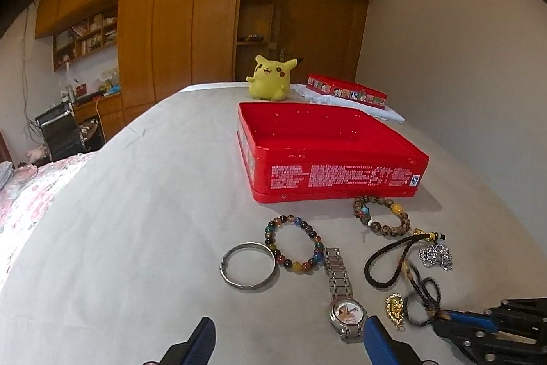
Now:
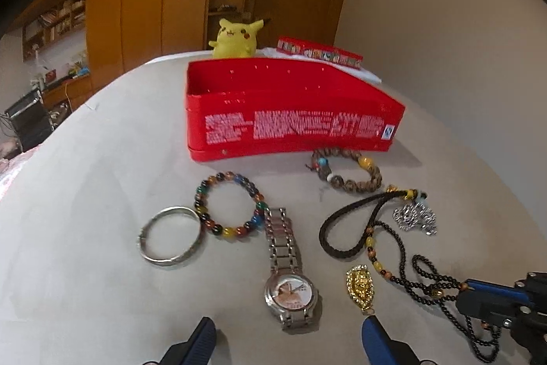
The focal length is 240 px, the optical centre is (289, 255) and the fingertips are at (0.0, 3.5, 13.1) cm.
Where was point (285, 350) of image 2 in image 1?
[343, 354]
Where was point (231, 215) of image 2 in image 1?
[297, 252]
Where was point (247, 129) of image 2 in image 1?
[304, 178]
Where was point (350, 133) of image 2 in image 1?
[384, 182]
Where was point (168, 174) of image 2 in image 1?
[234, 211]
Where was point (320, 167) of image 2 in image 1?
[363, 214]
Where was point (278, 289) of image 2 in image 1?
[338, 310]
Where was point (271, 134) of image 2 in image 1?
[322, 183]
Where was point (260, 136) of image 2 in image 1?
[313, 185]
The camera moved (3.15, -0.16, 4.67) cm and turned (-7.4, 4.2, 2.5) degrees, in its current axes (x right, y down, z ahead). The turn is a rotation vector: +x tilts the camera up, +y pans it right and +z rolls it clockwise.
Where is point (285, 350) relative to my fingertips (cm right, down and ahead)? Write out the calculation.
Same point in image 1: (343, 354)
Lens distortion: too large to triangulate
Depth ≈ 11.9 cm
Right of the camera ≈ -0.2 cm
Down from the camera ≈ 5.0 cm
From the fingertips = (right, down, depth) - fingertips = (-0.2, 5.0, 11.9) - (0.0, 3.5, 13.1) = (-0.2, 1.5, -1.2) cm
Would the fingertips close on that exact spot? maybe
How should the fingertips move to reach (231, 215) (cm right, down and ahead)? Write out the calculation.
Same point in image 1: (297, 252)
Lens distortion: small
Corrected for the turn = (297, 252) rotated by (7.4, -4.2, -2.5) degrees = (279, 221)
Parallax in x = 279 - 231 = 48 px
Pixels from centre = 279 - 289 = -10 px
Depth = (focal length × move right - pixels from centre × move ahead) / parallax = (240 × 3.15 - (-10) × 4.67) / 48 = (756 - (-46.7)) / 48 = 802.7 / 48 = 16.7 cm
Right of the camera ≈ -4.2 cm
Down from the camera ≈ -2.9 cm
From the fingertips = (right, down, depth) - fingertips = (-4.2, -2.9, 16.7) - (0.0, 3.5, 13.1) = (-4.2, -6.4, 3.6) cm
Would the fingertips close on that exact spot? no
